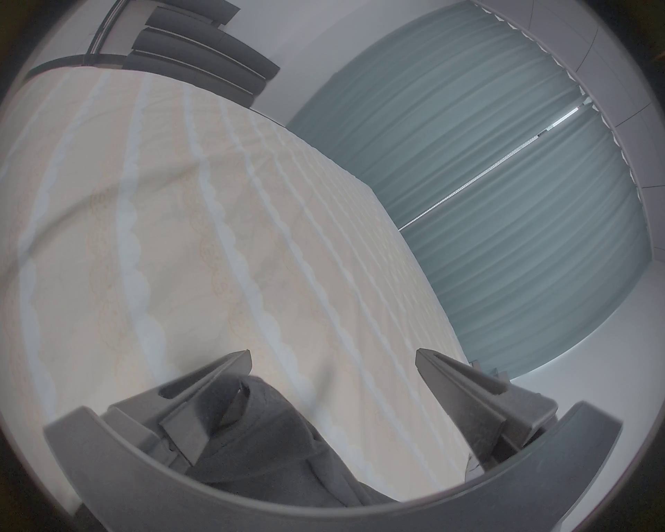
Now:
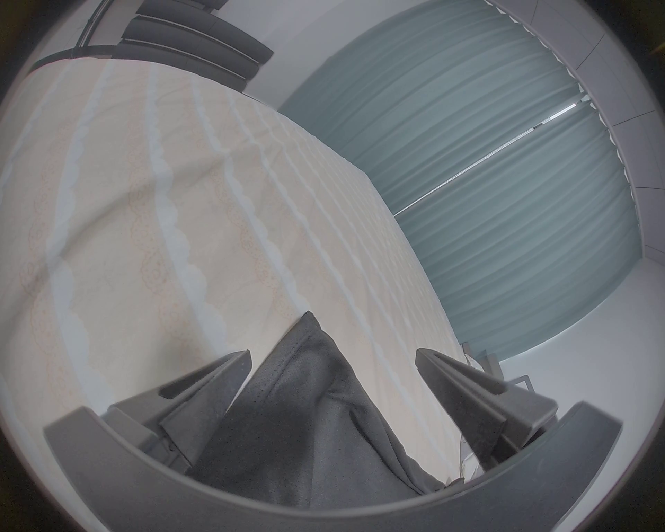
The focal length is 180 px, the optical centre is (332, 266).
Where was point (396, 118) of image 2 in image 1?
[400, 131]
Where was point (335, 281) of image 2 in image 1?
[317, 298]
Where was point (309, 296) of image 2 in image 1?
[278, 314]
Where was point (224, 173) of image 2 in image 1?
[197, 177]
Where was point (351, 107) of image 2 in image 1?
[356, 122]
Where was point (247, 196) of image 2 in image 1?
[218, 202]
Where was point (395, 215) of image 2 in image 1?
[400, 229]
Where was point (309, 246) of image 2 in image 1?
[288, 257]
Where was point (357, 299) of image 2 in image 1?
[344, 318]
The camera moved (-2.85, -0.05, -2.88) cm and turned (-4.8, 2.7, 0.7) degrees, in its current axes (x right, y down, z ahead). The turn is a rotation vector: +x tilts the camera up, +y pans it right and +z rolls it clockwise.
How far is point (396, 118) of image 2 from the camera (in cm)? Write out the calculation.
Same point in image 1: (400, 131)
Lens distortion: too large to triangulate
Depth ≈ 110.4 cm
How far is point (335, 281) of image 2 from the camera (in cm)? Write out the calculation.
Same point in image 1: (317, 298)
Lens distortion: small
Corrected for the turn = (317, 298) rotated by (4.8, -2.7, -0.7) degrees = (309, 283)
Parallax in x = 309 - 335 = -26 px
Pixels from centre = 309 - 332 = -23 px
Depth = (focal length * move right - pixels from centre * move ahead) / parallax = (180 * (-2.85) - (-23) * (-2.88)) / (-26) = (-513 - 66.24) / (-26) = -579.24 / (-26) = 22.3 cm
